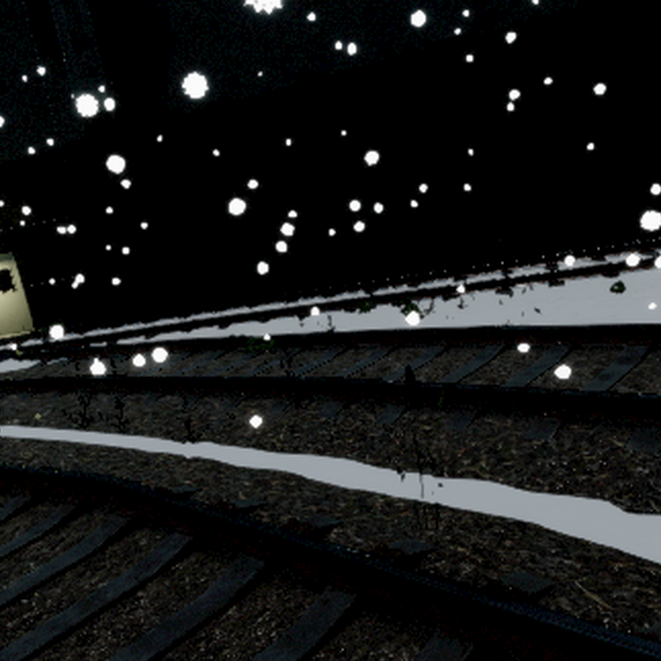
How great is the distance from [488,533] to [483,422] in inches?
66.1

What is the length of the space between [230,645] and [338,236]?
1407 centimetres

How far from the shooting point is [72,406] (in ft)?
29.5

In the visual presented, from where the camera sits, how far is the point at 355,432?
604 cm

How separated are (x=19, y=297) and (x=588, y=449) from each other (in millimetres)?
19125

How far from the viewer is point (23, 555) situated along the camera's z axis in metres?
4.62

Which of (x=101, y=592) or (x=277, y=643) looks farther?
(x=101, y=592)

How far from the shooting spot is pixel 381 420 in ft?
20.1

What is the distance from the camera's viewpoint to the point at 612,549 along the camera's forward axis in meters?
3.68

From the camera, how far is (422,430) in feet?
18.8

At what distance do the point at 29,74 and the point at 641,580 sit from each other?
1952cm

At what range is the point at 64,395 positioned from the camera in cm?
953

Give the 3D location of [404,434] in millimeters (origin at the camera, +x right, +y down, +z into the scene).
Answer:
(629, 931, 5756)

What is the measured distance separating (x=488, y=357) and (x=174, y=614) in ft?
16.4

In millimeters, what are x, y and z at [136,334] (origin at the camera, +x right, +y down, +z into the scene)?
(-4060, 114, 13354)

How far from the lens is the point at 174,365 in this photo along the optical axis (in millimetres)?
10425

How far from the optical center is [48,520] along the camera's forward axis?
5.02m

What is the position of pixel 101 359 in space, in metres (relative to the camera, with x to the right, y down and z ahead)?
(-4.36, 0.57, 12.12)

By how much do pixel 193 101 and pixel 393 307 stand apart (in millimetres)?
8726
